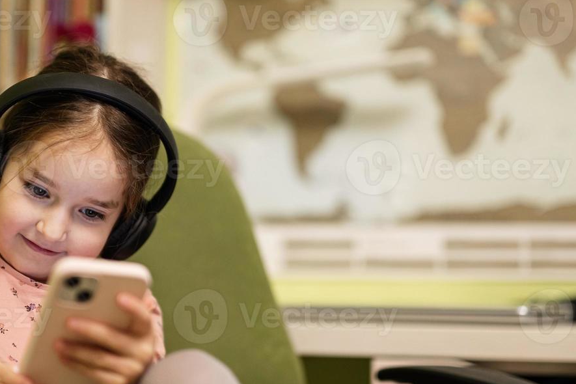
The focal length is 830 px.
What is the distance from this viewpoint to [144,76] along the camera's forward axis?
1037mm

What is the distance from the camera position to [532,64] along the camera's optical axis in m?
1.63

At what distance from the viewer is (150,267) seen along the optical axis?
1.01 metres

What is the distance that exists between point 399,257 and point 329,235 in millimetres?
143

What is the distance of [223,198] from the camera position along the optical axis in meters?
1.10

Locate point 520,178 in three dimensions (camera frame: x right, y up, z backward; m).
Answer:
(0.44, 0.03, -1.62)

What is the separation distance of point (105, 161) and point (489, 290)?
1029mm

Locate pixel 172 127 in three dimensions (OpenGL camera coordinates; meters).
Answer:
(-0.18, 0.10, -1.27)

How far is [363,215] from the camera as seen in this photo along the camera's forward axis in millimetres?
1667

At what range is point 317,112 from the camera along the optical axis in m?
1.70

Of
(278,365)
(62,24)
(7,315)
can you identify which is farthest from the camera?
(62,24)

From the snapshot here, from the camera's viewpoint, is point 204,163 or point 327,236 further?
point 327,236

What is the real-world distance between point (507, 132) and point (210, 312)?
2.70 feet

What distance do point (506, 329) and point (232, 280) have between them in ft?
1.25

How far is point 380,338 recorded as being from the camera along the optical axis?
1.16 metres

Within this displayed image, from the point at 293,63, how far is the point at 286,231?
1.13 ft

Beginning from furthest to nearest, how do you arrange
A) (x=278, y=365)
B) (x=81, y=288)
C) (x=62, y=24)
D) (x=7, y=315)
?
(x=62, y=24) → (x=278, y=365) → (x=7, y=315) → (x=81, y=288)

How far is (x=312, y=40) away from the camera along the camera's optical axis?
171 cm

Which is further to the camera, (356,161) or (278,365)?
(356,161)

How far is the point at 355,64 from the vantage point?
1571mm

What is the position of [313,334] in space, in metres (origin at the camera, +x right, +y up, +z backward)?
(0.04, -0.20, -1.19)

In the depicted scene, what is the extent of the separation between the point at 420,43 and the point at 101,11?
631 mm
